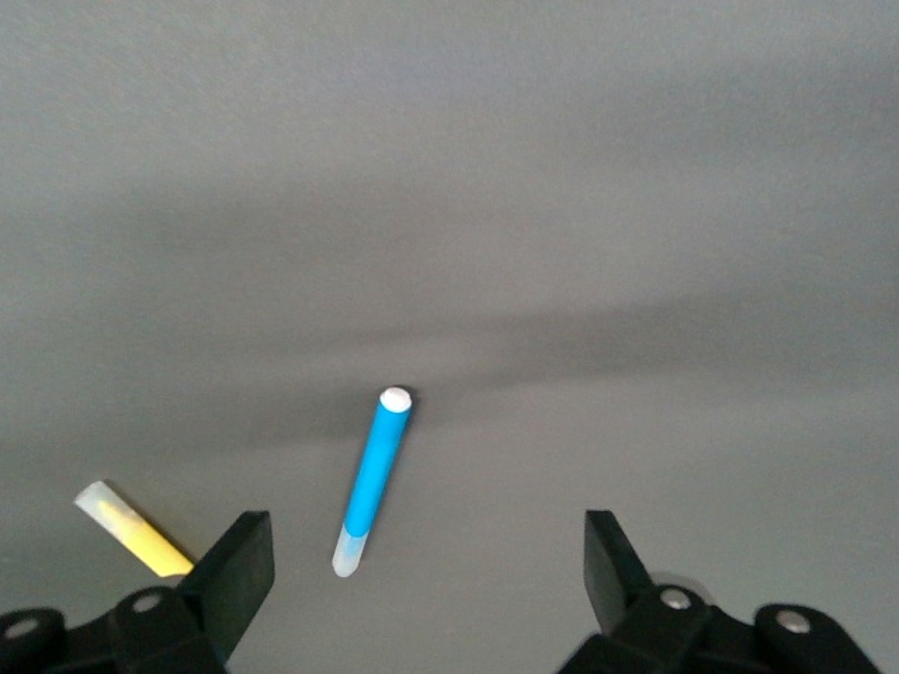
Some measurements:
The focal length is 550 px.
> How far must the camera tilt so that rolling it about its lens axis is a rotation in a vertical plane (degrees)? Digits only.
62
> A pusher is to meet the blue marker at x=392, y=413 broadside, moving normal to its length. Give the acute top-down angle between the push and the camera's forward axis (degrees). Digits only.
73
